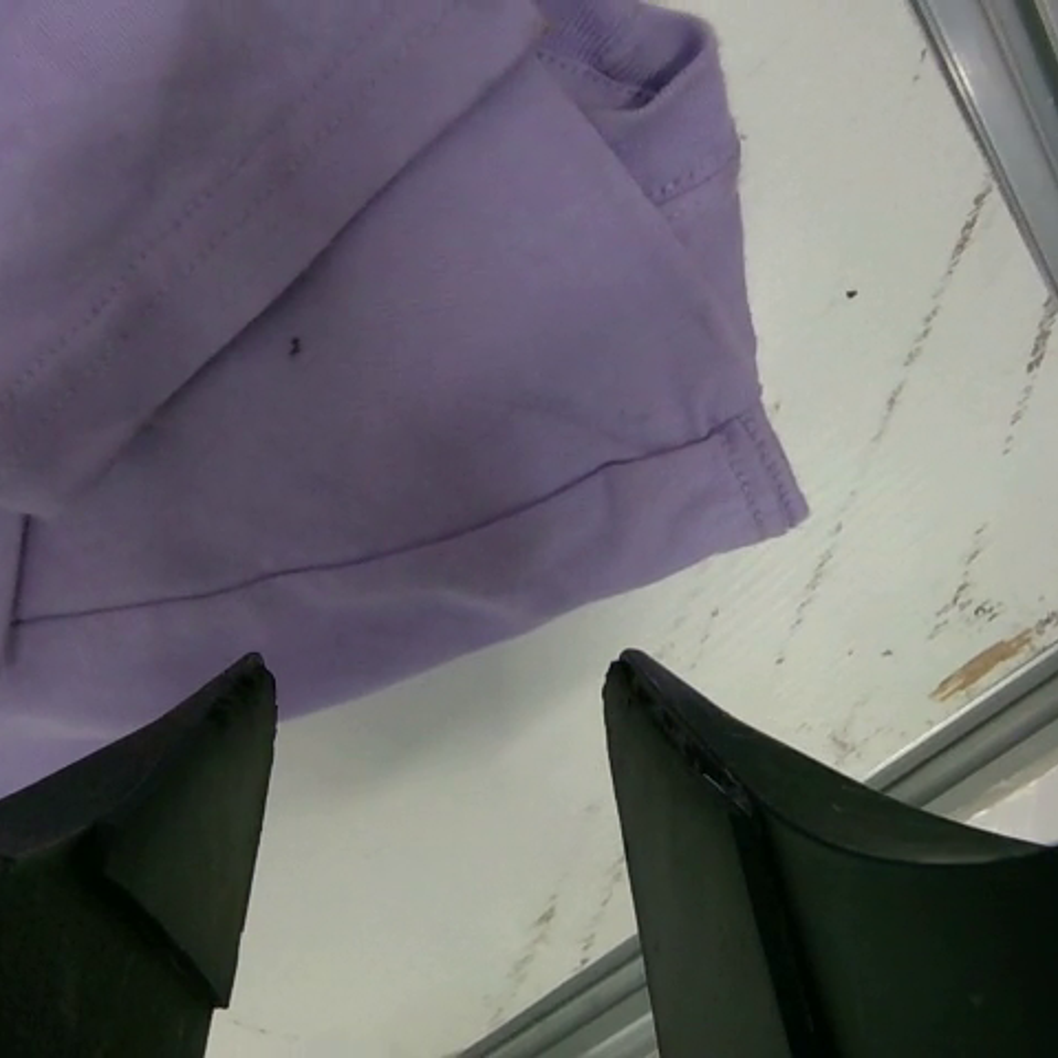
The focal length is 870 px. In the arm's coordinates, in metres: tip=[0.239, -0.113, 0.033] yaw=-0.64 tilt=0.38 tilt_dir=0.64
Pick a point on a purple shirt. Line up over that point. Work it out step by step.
Purple shirt: at (179, 336)
Spot straight below the gripper: (418, 577)
Offset right in the picture ≈ -0.040 m
Offset up in the picture ≈ 0.051 m
Picture right, in the arm's axes = (cos(yaw), sin(yaw)) = (cos(-0.64), sin(-0.64)) = (0.802, -0.597)
Picture up, in the arm's axes = (-sin(yaw), cos(yaw)) = (0.597, 0.802)
Move = offset right × picture right + offset up × picture up = -0.040 × (0.802, -0.597) + 0.051 × (0.597, 0.802) = (-0.002, 0.065) m
Goal = tip + move = (0.239, -0.113) + (-0.002, 0.065) = (0.237, -0.048) m
Distance to move = √((-0.002)² + 0.065²) = 0.065 m
Lined up before the move (within 0.02 m)? 0.065 ≥ 0.02, so no
